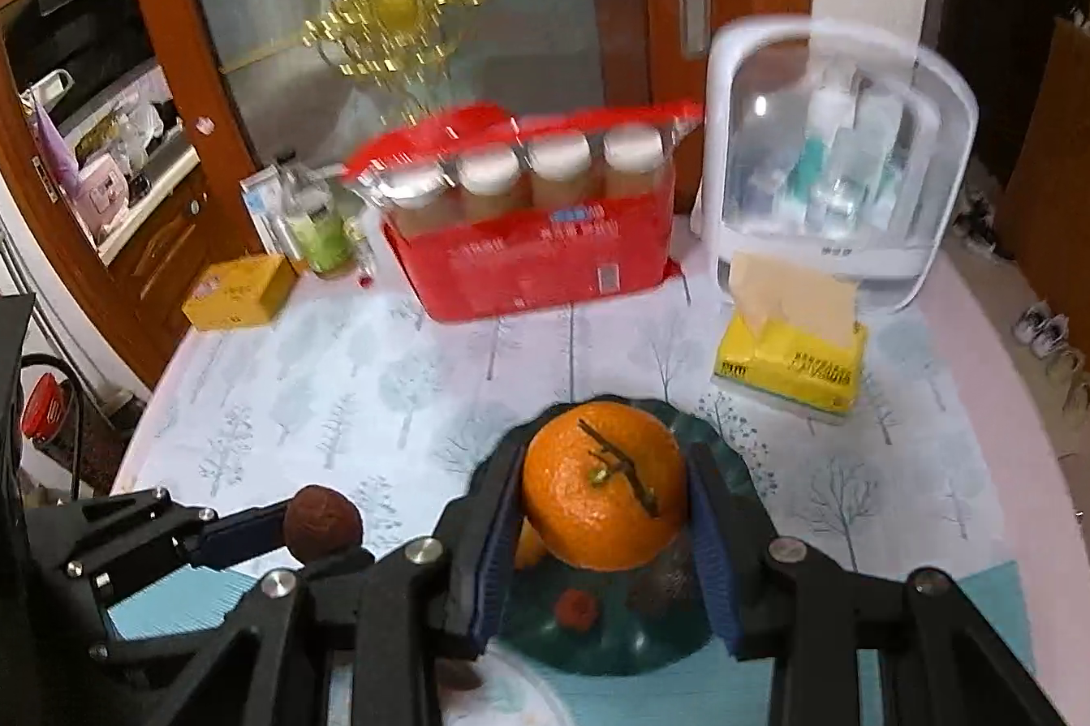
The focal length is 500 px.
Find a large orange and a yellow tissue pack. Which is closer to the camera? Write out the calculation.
Large orange: pixel (599, 520), depth ≈ 10.0 cm
Yellow tissue pack: pixel (793, 341), depth ≈ 41.8 cm
Compare the depths: 10.0 < 41.8
Closer: large orange
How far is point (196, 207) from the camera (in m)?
1.219
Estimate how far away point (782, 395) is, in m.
0.432
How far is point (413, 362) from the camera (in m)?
0.518
